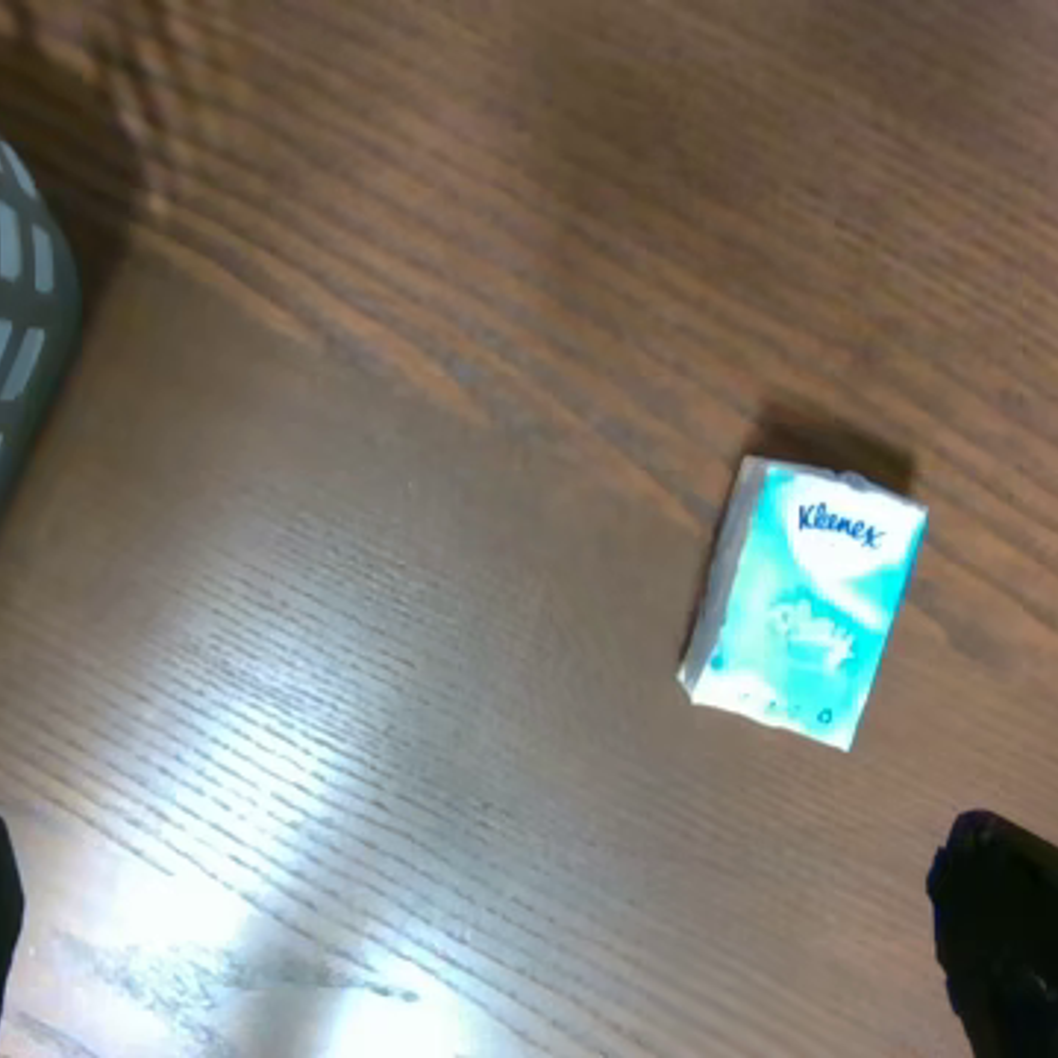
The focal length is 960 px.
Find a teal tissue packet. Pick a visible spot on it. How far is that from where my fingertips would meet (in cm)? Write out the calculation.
Where the fingertips would meet: pixel (457, 869), depth ≈ 9.5 cm
Teal tissue packet: pixel (821, 533), depth ≈ 27.3 cm
Forward = object depth - fingertip depth = 27.3 - 9.5 = 17.8 cm
Right of the fingertips ≈ 10.2 cm
Down from the fingertips ≈ -3.3 cm
Straight-line distance = sqrt(forward^2 + right^2 + down^2) = sqrt(17.8^2 + 10.2^2 + (-3.3)^2) = 20.8 cm
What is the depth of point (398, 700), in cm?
31.4
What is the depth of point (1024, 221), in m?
0.292
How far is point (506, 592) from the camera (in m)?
0.310
